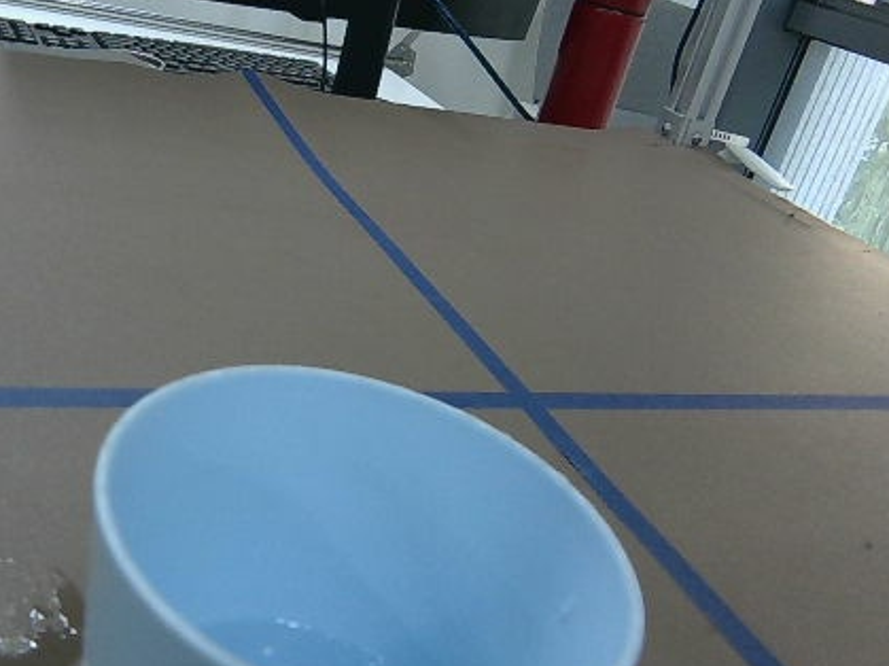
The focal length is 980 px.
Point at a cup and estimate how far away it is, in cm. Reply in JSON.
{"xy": [340, 571], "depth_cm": 20.9}
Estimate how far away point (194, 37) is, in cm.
126.4
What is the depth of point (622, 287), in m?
0.49
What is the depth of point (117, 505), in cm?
17.4
